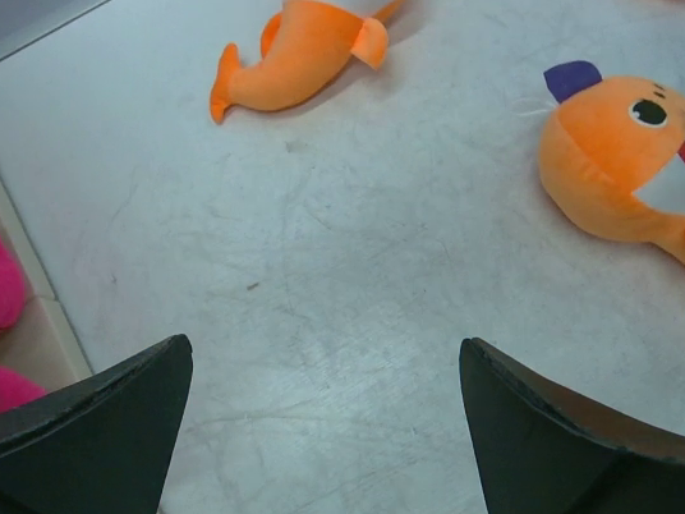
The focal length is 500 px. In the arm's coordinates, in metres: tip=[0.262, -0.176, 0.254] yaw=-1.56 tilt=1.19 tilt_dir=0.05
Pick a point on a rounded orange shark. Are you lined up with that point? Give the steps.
Rounded orange shark: pixel (640, 168)
Going straight down, the gripper lands at: (373, 406)
Error right in the image ≈ 0.169 m
Error up in the image ≈ 0.135 m
Image right, in the arm's axes = (cos(yaw), sin(yaw)) = (cos(-1.56), sin(-1.56)) = (0.011, -1.000)
Image up, in the arm's axes = (-sin(yaw), cos(yaw)) = (1.000, 0.011)
Move = error right * image right + error up * image up = 0.169 * (0.011, -1.000) + 0.135 * (1.000, 0.011) = (0.137, -0.168) m
Goal = tip + move = (0.262, -0.176) + (0.137, -0.168) = (0.399, -0.344) m
Length of the move = sqrt(0.137^2 + (-0.168)^2) = 0.217 m
Lined up (within 0.02 m)? 0.217 >= 0.02, so no
